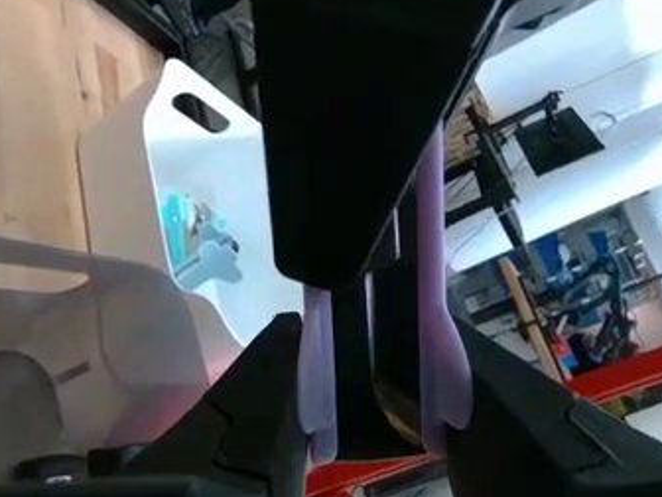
Taking depth into account, the point at x=316, y=210 and the point at x=166, y=12 are 56 centimeters apart.
Of the two, the point at x=523, y=423 and the point at x=131, y=357, the farther is the point at x=131, y=357.
The point at x=645, y=229 appears at a camera distance of 396 centimeters.
A string stretched from the point at x=564, y=229 to the point at x=523, y=423 would measure 418 centimeters.
The point at x=564, y=229 sits 399 centimeters from the camera.
